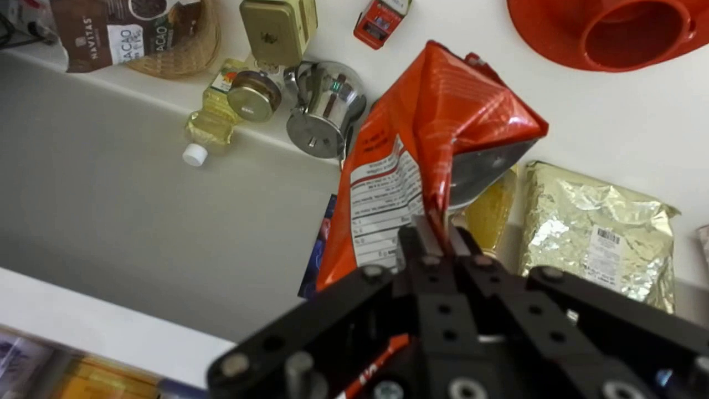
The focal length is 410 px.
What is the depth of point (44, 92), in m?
0.647
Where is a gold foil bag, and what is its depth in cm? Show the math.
Location: (596, 234)
Endpoints: (525, 216), (671, 254)
Span in the image = sqrt((671 - 525)^2 + (254 - 216)^2) = 151 px
Physical span ≈ 26.6 cm
Depth = focal length * physical span / span in the image = 410 * 26.6 / 151 = 72.2 cm
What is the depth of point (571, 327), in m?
0.093
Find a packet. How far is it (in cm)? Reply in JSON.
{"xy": [112, 31], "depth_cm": 55.4}
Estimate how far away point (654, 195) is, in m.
0.712
